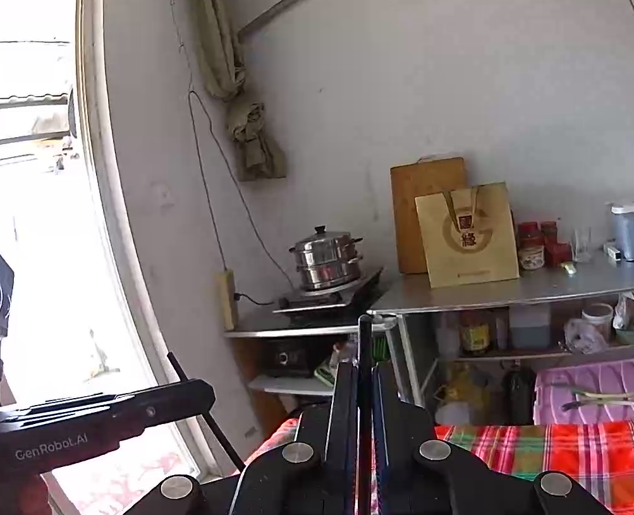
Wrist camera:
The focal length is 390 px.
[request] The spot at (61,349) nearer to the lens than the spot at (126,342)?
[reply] no
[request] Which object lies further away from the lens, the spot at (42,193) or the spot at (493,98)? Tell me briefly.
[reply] It would be the spot at (42,193).
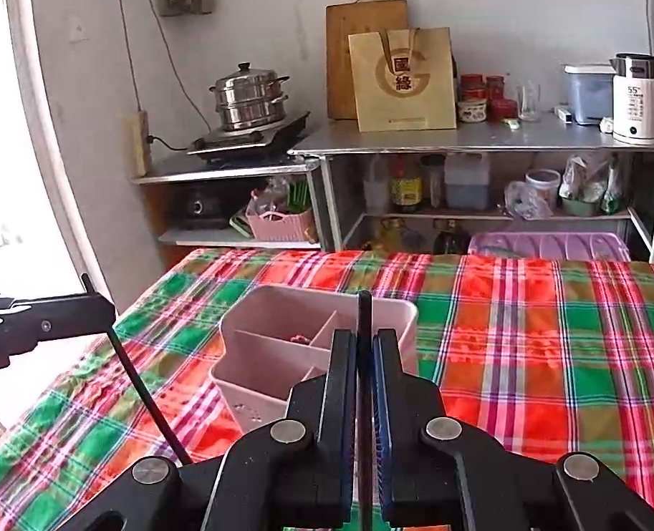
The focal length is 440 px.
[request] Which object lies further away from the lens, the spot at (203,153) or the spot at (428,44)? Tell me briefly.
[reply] It would be the spot at (203,153).
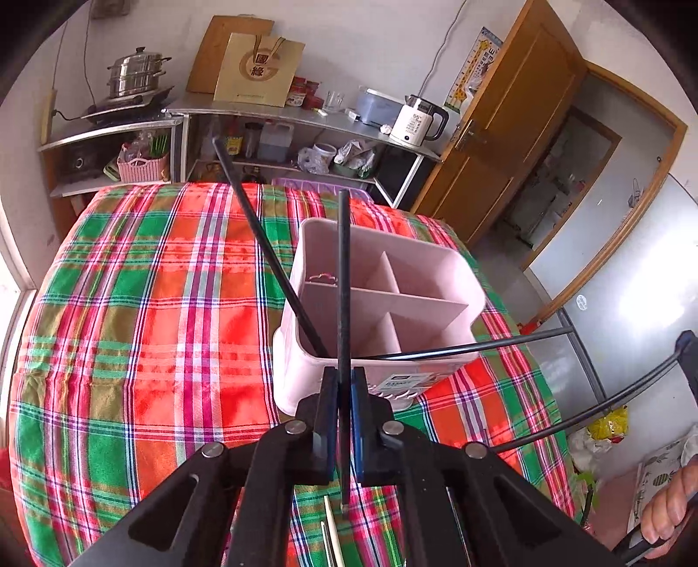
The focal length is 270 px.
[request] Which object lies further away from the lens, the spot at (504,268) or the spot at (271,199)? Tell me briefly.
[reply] It would be the spot at (504,268).
